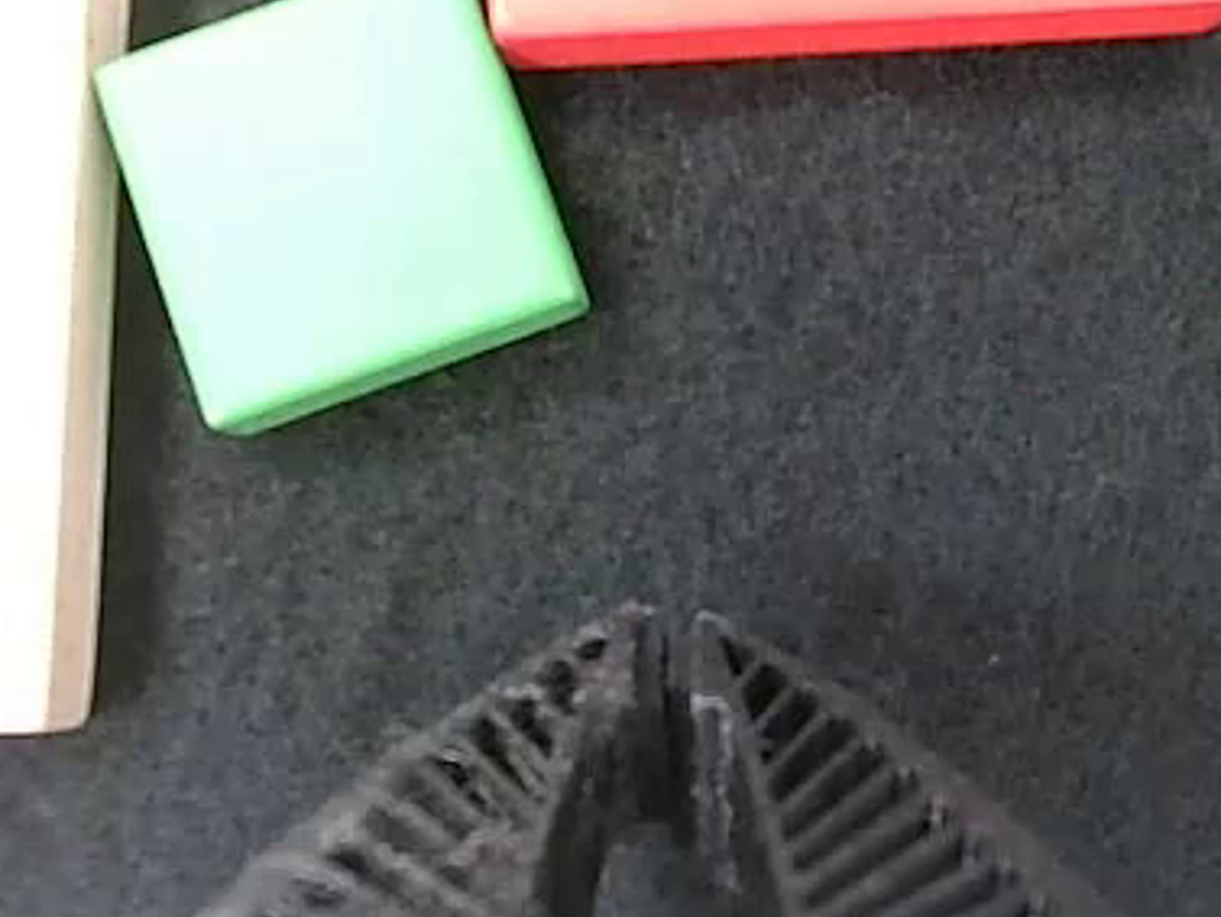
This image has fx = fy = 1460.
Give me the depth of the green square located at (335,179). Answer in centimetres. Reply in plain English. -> In this image, the depth of the green square located at (335,179) is roughly 14.3 centimetres.
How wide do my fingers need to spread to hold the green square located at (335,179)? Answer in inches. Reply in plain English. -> The width across the green square located at (335,179) works out to 1.5 inches.
